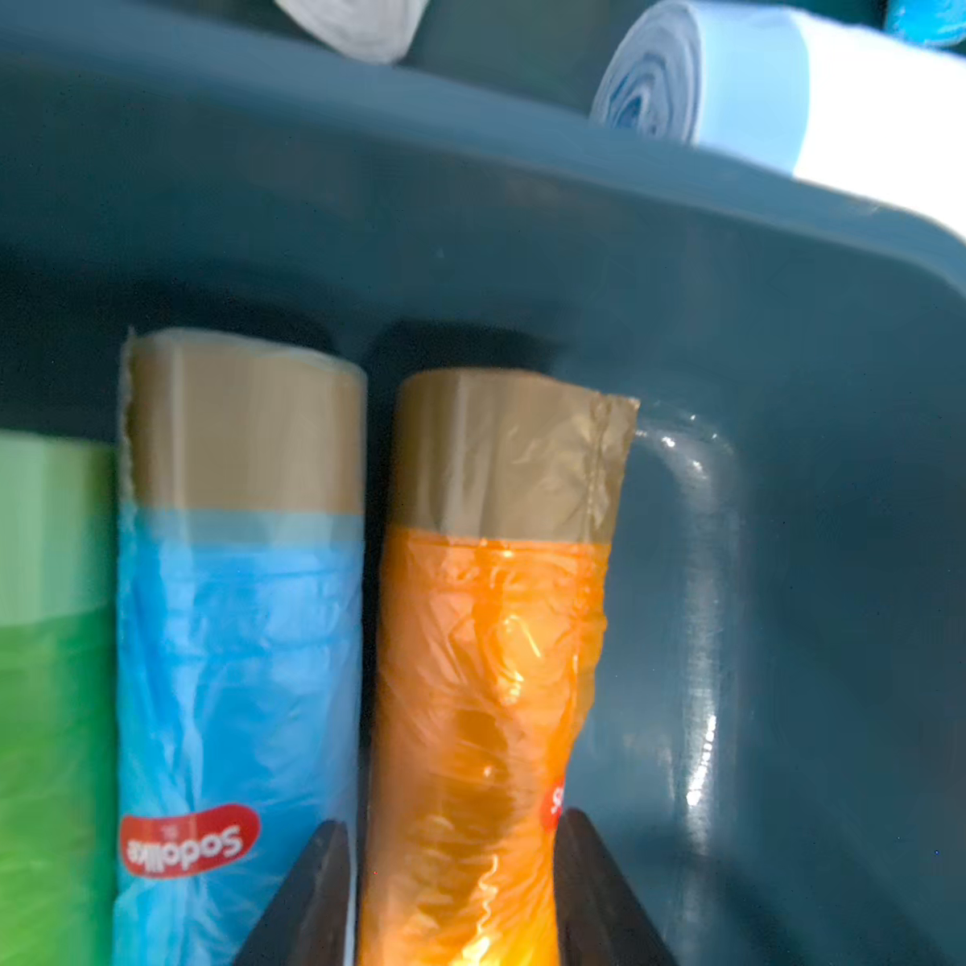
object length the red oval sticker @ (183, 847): 2.2 centimeters
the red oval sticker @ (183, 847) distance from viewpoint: 8.6 centimeters
